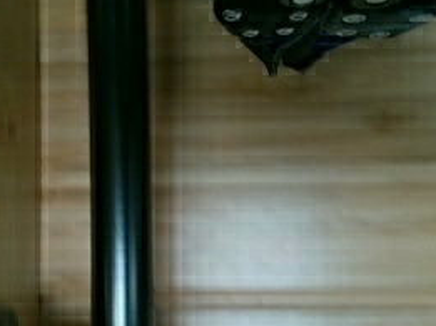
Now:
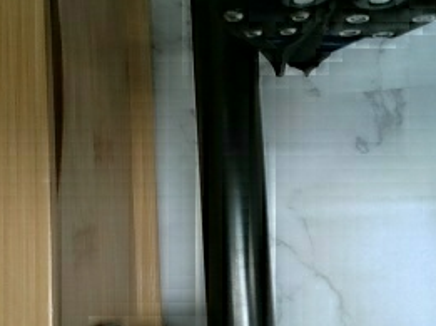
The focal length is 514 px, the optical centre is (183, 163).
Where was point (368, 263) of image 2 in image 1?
out of view
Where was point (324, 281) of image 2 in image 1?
out of view
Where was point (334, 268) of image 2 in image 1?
out of view
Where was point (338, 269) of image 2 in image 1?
out of view
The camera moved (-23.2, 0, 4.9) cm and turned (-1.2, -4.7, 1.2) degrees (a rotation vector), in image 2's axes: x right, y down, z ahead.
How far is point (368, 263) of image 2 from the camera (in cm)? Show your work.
In image 1: out of view, so can't triangulate
Estimated depth ≈ 20.8 cm
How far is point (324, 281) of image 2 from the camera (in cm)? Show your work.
In image 1: out of view, so can't triangulate
Estimated depth ≈ 21.0 cm
